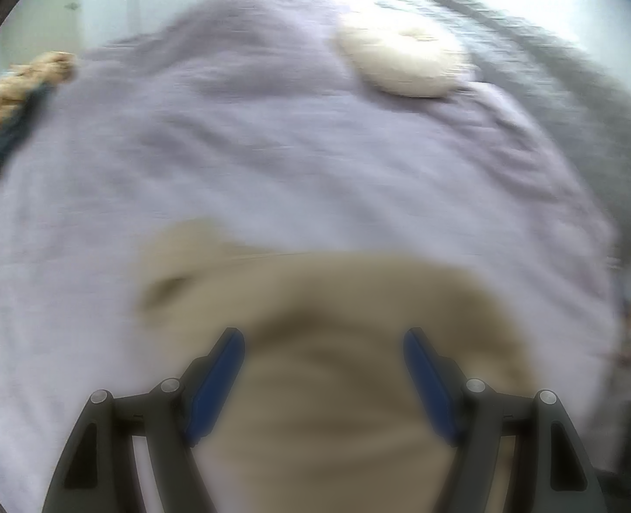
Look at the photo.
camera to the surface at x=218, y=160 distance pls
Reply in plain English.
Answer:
Around 0.368 m.
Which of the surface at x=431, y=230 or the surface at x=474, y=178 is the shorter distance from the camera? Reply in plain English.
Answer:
Looks like the surface at x=431, y=230.
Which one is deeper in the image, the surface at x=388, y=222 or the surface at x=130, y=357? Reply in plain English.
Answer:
It's the surface at x=388, y=222.
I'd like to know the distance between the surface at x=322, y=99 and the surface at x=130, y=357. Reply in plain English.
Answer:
I get 0.545 m.
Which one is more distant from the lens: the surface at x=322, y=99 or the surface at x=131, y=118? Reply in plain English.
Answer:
The surface at x=322, y=99 is further.
